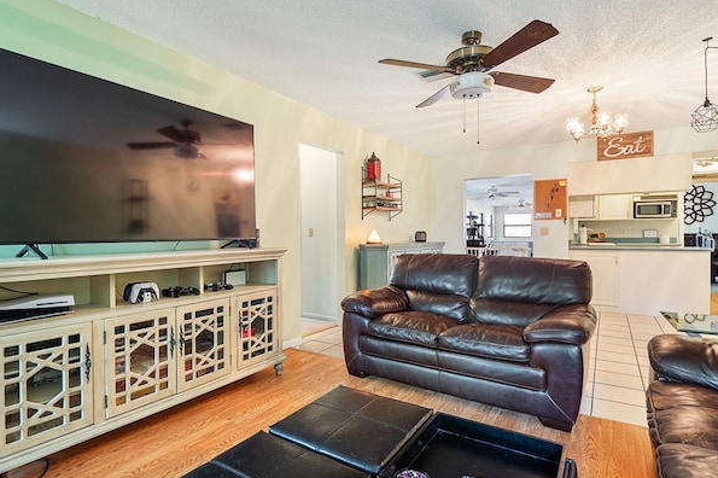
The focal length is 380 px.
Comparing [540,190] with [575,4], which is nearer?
[575,4]

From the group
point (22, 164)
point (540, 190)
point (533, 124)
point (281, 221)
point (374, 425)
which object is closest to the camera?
point (374, 425)

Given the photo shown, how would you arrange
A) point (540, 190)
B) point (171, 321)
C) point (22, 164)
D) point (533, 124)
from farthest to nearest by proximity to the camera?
point (540, 190), point (533, 124), point (171, 321), point (22, 164)

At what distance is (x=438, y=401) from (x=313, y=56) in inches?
105

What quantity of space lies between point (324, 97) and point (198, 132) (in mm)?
1477

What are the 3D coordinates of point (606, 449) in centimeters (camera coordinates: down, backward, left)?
(111, -195, -130)

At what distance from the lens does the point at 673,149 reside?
487 centimetres

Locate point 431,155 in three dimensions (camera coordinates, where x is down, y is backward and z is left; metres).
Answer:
(-1.44, -6.46, -1.24)

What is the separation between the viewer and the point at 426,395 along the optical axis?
261 centimetres

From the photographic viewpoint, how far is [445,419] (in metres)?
1.51

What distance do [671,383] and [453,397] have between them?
125cm

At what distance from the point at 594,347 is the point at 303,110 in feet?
12.4

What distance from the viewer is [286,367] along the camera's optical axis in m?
3.20

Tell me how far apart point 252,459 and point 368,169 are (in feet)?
13.1

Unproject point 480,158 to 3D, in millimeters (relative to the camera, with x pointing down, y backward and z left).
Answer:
(-1322, -6203, -2012)

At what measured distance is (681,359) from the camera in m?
1.69

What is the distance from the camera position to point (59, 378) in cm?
189

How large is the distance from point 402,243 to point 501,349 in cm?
329

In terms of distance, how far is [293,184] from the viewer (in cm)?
383

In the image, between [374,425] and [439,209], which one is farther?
[439,209]

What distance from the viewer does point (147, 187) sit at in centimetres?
237

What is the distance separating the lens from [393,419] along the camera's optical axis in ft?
4.89

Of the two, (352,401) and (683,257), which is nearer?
(352,401)
